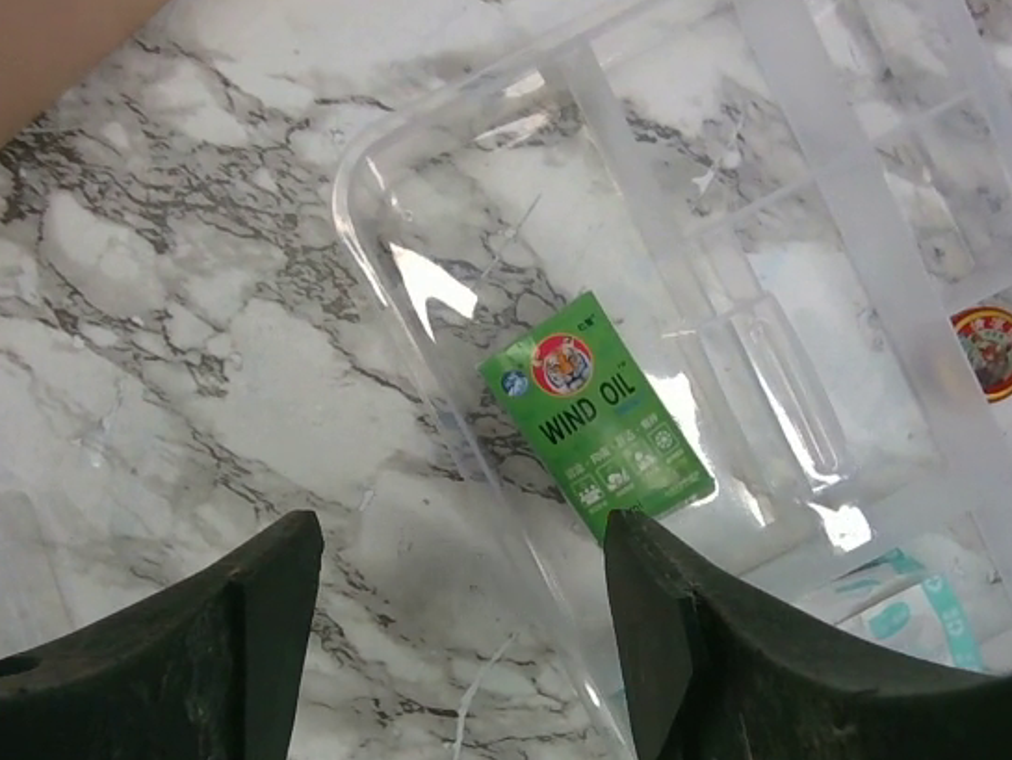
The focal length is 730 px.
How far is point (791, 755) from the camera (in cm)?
6.1
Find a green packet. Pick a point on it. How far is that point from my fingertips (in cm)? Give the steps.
Where the fingertips would meet: pixel (462, 522), depth: about 14.9 cm
Green packet: pixel (569, 381), depth: about 17.7 cm
Forward = object depth - fingertip depth = 17.7 - 14.9 = 2.8 cm
Right of the fingertips: about 2.5 cm
Down from the fingertips: about -3.0 cm
Distance = sqrt(forward^2 + right^2 + down^2) = sqrt(2.8^2 + 2.5^2 + (-3.0)^2) = 4.8 cm
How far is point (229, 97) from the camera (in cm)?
19.4
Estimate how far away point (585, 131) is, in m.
0.20
